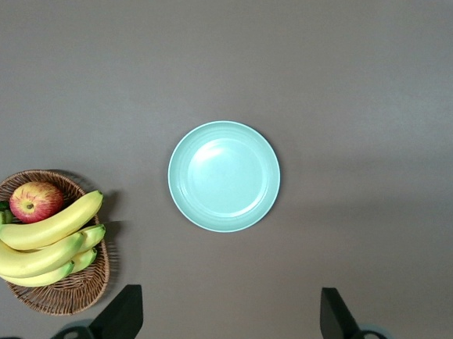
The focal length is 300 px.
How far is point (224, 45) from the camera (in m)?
0.53
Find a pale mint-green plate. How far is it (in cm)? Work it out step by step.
Location: (223, 165)
Edge pixels: (168, 176), (279, 176)
Apparent size = 279 − 168 = 111 px
Actual size ≈ 19.8 cm
Depth = focal length × actual size ÷ apparent size = 300 × 19.8 ÷ 111 = 53.5 cm
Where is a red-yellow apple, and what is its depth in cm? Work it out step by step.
Location: (37, 200)
Edge pixels: (30, 182), (41, 220)
Apparent size = √((41 − 30)² + (220 − 182)²) = 40 px
Actual size ≈ 6.5 cm
Depth = focal length × actual size ÷ apparent size = 300 × 6.5 ÷ 40 = 48.8 cm
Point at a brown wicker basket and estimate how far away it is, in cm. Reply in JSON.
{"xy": [79, 291], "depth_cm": 58.6}
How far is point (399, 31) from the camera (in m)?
0.52
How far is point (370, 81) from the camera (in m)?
0.53
